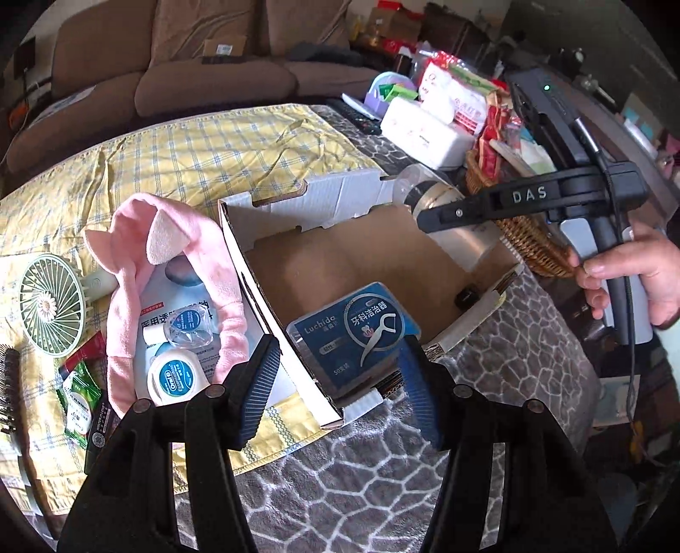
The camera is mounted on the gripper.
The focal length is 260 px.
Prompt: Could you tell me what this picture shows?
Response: A hand-held gripper is over a table with an open cardboard box, a pink headband with ears, a small green fan and other household items, with a brown sofa behind.

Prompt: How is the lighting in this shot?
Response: The table is brightly lit, while the edges and background are darker.

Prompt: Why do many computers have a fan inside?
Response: It moves air through the computer to keep its parts from overheating.

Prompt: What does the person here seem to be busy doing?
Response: Packing or unpacking a cardboard box

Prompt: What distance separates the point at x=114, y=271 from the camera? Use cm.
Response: 14.6 cm

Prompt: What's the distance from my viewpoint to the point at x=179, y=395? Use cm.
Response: 13.1 cm

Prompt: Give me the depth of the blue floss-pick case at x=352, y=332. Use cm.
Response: 17.6 cm

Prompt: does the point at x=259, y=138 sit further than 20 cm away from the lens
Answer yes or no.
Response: yes

